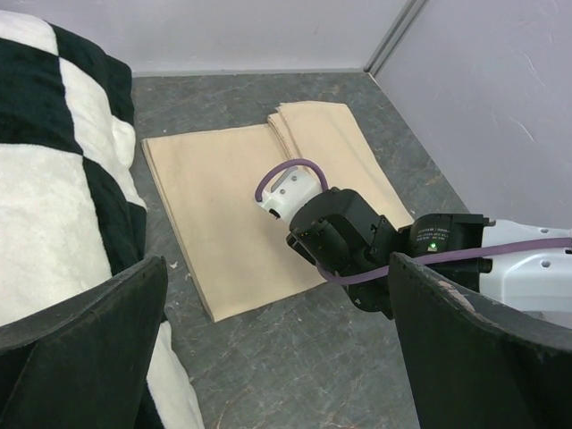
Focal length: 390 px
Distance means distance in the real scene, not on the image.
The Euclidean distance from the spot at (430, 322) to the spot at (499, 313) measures 1 inch.
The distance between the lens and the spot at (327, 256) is 14 inches.
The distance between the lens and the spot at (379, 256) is 13 inches.
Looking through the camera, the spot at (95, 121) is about 16 inches away.
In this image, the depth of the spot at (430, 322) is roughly 4 inches.
